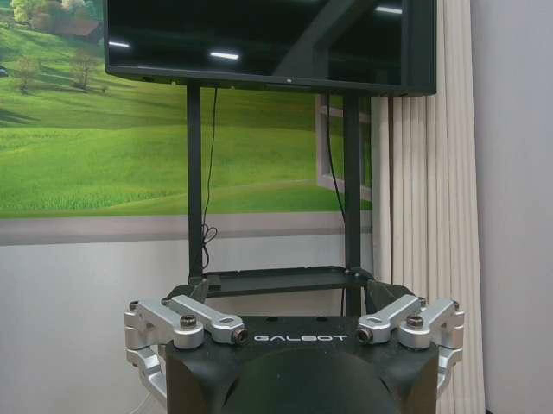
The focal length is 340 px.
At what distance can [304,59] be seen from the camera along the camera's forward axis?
964 mm

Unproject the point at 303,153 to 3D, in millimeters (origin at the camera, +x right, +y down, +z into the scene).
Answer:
(113, -202, 1215)

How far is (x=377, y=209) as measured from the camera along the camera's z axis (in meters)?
1.179

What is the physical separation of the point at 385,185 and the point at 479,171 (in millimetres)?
369

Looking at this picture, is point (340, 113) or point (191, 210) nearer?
point (191, 210)

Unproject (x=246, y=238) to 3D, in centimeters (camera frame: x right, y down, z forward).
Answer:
(-8.9, 10.0, 118.8)

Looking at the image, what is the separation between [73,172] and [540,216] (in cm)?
144.8

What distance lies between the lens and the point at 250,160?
1.182m

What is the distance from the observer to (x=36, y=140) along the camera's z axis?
1.062 meters

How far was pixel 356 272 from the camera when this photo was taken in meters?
1.083

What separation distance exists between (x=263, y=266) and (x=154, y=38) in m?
0.776

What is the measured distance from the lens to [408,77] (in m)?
1.031

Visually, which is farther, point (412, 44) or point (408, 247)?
point (408, 247)

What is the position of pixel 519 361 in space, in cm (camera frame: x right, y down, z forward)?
(79.9, 49.1, 108.3)

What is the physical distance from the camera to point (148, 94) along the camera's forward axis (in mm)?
1117

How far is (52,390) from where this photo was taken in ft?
3.582

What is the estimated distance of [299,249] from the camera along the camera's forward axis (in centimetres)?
122.2

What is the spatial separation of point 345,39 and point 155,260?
36.16 inches

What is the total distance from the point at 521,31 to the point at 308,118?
2.303 ft

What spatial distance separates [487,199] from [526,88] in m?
0.369
